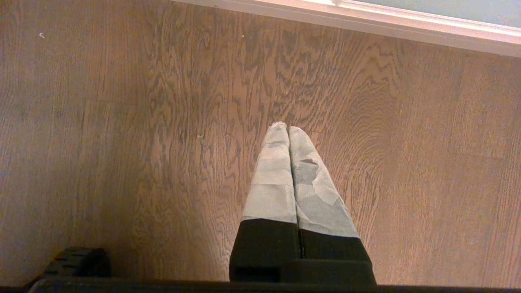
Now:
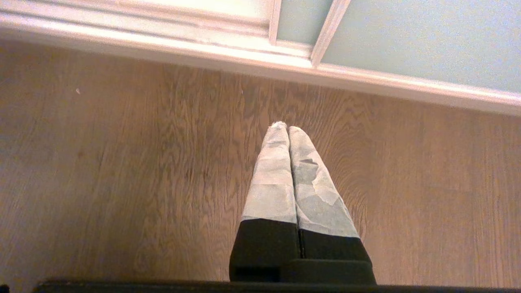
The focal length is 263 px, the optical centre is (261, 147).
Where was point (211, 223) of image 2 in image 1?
[211, 190]
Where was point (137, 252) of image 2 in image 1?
[134, 219]
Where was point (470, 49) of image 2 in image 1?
out of view
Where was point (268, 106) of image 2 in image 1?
[275, 55]
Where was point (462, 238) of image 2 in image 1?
[483, 207]
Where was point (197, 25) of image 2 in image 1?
out of view
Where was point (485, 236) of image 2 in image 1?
[509, 205]
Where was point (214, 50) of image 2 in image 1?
out of view
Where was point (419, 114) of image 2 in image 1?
[458, 66]
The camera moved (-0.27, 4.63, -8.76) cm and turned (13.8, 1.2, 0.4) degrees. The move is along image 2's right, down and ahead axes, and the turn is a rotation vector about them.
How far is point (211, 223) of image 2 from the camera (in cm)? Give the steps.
In image 1: (211, 190)
Lens distortion: small
With the camera's turn undone = (211, 190) rotated by (-13.8, -1.2, -0.4) degrees = (202, 260)
Shift in y = 260 - 223 = 37 px
Pixels from centre = 260 - 147 = 113 px
Depth = (focal length * move down - pixels from centre * move ahead) / shift = (263 * 4.63 - 113 * (-8.76)) / 37 = (1217.69 - (-989.88)) / 37 = 2207.57 / 37 = 59.7 cm
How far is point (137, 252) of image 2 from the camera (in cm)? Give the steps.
In image 1: (134, 219)
Lens distortion: small
With the camera's turn undone = (134, 219) rotated by (-13.8, -1.2, -0.4) degrees = (114, 296)
Shift in y = 296 - 252 = 44 px
Pixels from centre = 296 - 147 = 149 px
Depth = (focal length * move down - pixels from centre * move ahead) / shift = (263 * 4.63 - 149 * (-8.76)) / 44 = (1217.69 - (-1305.24)) / 44 = 2522.93 / 44 = 57.3 cm
